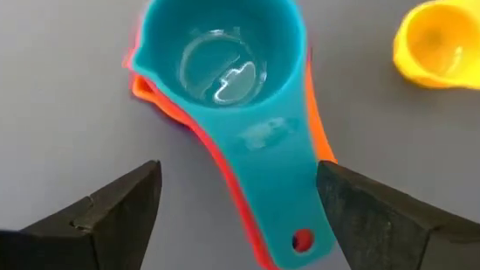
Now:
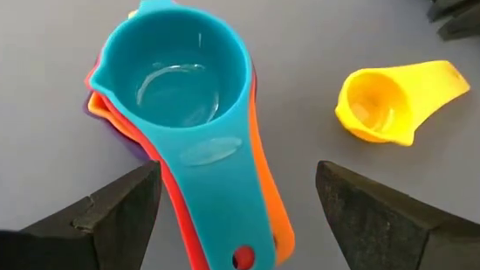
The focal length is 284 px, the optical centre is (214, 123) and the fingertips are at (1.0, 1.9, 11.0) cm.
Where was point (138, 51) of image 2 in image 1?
[174, 19]
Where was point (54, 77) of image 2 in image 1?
[87, 51]
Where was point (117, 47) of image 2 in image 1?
[154, 20]
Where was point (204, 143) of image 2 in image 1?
[259, 125]
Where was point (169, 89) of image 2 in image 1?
[214, 60]
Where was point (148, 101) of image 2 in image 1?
[192, 76]
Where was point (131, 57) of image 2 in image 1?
[168, 27]
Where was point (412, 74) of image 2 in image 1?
out of view
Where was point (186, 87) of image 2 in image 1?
[231, 57]
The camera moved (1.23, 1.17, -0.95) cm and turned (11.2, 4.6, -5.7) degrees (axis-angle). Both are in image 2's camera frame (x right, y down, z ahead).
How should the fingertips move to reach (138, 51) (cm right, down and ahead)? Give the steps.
Same point in image 1: (174, 19)
Lens distortion: small
Corrected for the turn = (174, 19) rotated by (-11.2, -4.6, 5.7) degrees = (161, 73)
Shift in x = 161 − 138 = 23 px
Pixels from centre = 161 − 214 = -53 px
Depth = (focal length × move right − pixels from centre × move ahead) / shift = (284 × 1.23 − (-53) × (-0.95)) / 23 = (349.32 − 50.35) / 23 = 298.97 / 23 = 13.0 cm
Right of the camera = (x − centre x) × depth / focal length = (138 − 214) × 13.0 / 284 = -3.5 cm
Down from the camera = (y − centre y) × depth / focal length = (51 − 123) × 13.0 / 284 = -3.3 cm
From the fingertips = (right, down, depth) − fingertips = (-3.5, -3.3, 13.0) − (1.0, 1.9, 11.0) = (-4.5, -5.2, 2.0) cm
Between the fingers? no
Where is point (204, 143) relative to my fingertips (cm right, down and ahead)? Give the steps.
Same point in image 1: (259, 125)
Lens distortion: small
Corrected for the turn = (259, 125) rotated by (-11.2, -4.6, 5.7) degrees = (233, 184)
Shift in y = 184 − 143 = 41 px
Pixels from centre = 184 − 123 = 61 px
Depth = (focal length × move down − pixels from centre × move ahead) / shift = (284 × 1.17 − 61 × (-0.95)) / 41 = (332.28 − (-57.95)) / 41 = 390.23 / 41 = 9.5 cm
Right of the camera = (x − centre x) × depth / focal length = (204 − 214) × 9.5 / 284 = -0.3 cm
Down from the camera = (y − centre y) × depth / focal length = (143 − 123) × 9.5 / 284 = 0.7 cm
From the fingertips = (right, down, depth) − fingertips = (-0.3, 0.7, 9.5) − (1.0, 1.9, 11.0) = (-1.3, -1.2, -1.5) cm
Between the fingers? maybe
